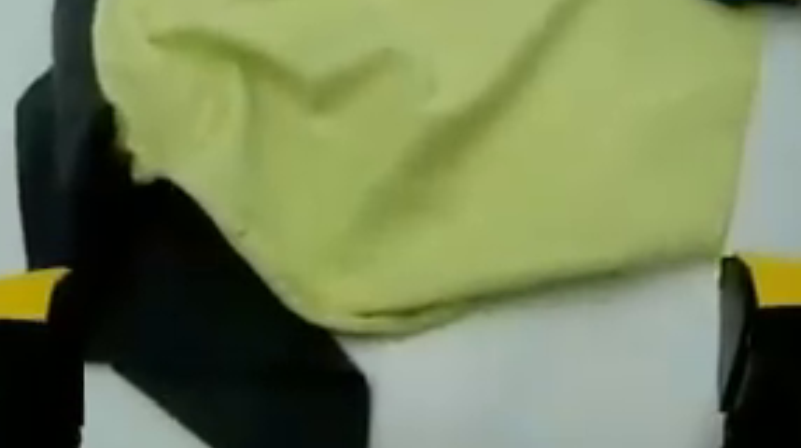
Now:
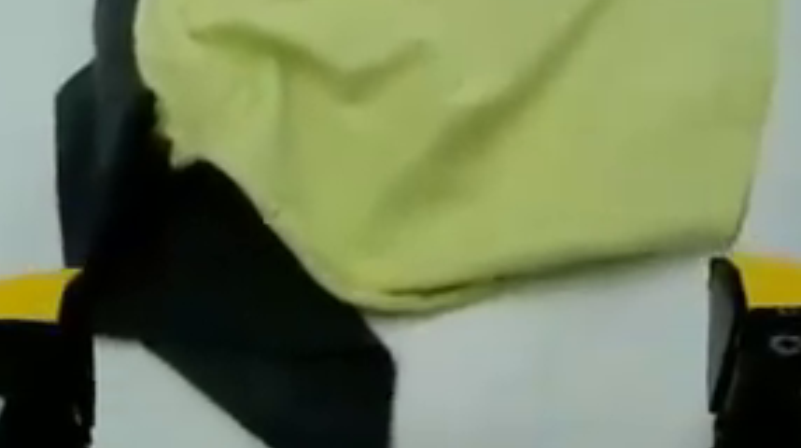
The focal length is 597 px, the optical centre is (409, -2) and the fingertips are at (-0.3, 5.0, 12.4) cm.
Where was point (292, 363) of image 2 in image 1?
[264, 388]
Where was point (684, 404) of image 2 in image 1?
[675, 419]
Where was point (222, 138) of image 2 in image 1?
[185, 153]
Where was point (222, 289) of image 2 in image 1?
[190, 312]
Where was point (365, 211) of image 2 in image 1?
[335, 229]
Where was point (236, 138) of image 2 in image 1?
[199, 152]
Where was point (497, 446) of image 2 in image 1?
out of view
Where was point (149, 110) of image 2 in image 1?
[109, 122]
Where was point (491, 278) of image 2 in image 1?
[464, 298]
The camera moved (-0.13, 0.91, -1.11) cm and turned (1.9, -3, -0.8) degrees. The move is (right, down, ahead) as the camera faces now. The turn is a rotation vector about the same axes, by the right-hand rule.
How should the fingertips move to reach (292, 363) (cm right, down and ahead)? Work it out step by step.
Match in image 1: (264, 388)
Lens distortion: too large to triangulate
Estimated depth ~ 16.1 cm
Right of the camera ~ -3.7 cm
Down from the camera ~ 11.6 cm
From the fingertips = (right, down, depth) - fingertips = (-3.7, 11.6, 16.1) - (-0.3, 5.0, 12.4) = (-3.4, 6.6, 3.7) cm
Between the fingers? no
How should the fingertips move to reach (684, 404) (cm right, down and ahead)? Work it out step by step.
Match in image 1: (675, 419)
Lens distortion: too large to triangulate
Estimated depth ~ 13.2 cm
Right of the camera ~ 8.2 cm
Down from the camera ~ 12.0 cm
From the fingertips = (right, down, depth) - fingertips = (8.2, 12.0, 13.2) - (-0.3, 5.0, 12.4) = (8.5, 7.0, 0.8) cm
Between the fingers? no
